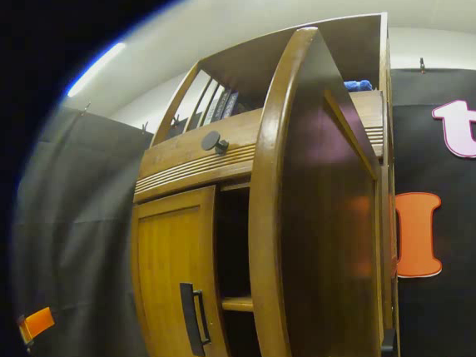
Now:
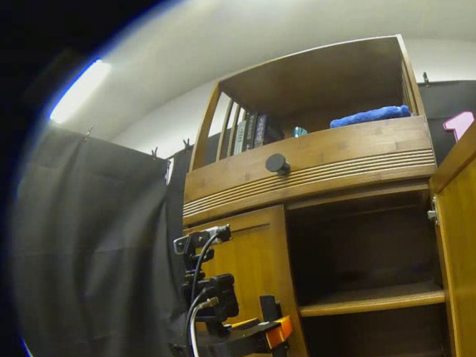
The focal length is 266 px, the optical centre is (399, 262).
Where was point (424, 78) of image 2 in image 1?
[421, 64]
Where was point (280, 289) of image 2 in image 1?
[202, 277]
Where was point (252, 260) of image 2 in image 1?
[183, 243]
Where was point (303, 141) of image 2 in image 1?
[244, 118]
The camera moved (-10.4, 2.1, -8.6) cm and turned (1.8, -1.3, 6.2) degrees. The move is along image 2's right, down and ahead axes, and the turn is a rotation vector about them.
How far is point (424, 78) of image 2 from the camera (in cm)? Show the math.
Match in image 1: (421, 64)
Lens distortion: too large to triangulate
Depth by eye ≈ 106.0 cm
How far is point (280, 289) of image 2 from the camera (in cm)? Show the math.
Match in image 1: (202, 277)
Lens distortion: too large to triangulate
Depth by eye ≈ 45.3 cm
